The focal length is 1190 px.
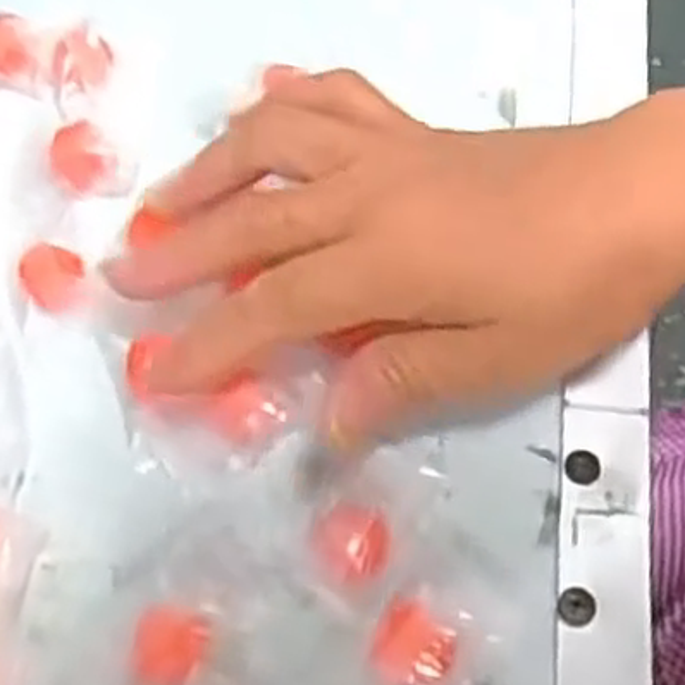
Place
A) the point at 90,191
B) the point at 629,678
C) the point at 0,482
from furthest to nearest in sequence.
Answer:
the point at 90,191, the point at 0,482, the point at 629,678

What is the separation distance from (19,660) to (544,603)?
0.143 meters

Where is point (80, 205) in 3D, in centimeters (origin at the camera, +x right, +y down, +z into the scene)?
(-8.7, -4.6, 39.4)

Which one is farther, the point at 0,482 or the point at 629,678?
the point at 0,482

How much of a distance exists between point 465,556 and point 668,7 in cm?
102.7

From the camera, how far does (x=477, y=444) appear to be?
34.4 centimetres

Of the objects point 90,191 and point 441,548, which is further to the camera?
point 90,191

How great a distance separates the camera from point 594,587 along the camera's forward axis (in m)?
0.323

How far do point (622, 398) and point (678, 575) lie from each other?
0.081 metres

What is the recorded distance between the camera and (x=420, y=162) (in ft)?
1.023

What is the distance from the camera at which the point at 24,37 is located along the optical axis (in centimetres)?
41.6

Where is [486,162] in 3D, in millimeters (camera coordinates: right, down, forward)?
(38, -48, 316)

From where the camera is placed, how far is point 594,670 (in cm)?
31.3

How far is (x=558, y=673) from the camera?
314mm

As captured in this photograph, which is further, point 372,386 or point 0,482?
point 0,482

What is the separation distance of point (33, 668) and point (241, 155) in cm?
15.1

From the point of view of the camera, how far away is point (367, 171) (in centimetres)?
31.0

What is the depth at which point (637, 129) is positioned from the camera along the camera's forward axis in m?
0.326

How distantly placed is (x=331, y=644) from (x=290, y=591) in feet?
0.064

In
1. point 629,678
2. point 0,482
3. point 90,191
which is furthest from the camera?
point 90,191

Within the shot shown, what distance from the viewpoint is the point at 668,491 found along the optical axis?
407 mm

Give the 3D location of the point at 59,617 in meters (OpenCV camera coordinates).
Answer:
(-0.079, 0.077, 0.335)

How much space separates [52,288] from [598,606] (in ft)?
0.618
